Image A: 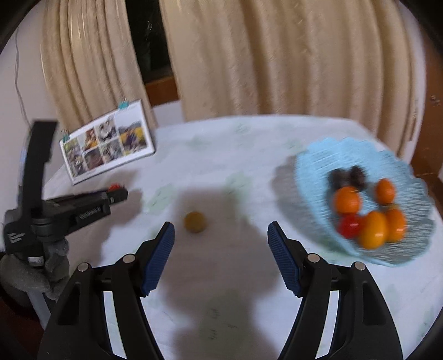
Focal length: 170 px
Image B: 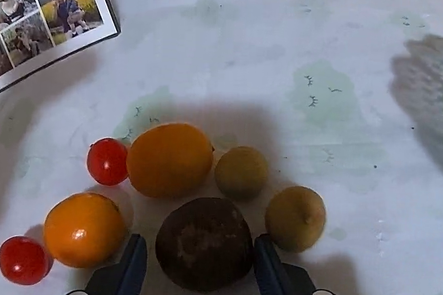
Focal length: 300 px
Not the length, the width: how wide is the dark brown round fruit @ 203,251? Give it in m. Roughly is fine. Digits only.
0.04
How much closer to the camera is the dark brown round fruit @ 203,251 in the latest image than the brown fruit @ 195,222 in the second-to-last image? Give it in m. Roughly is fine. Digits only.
0.09
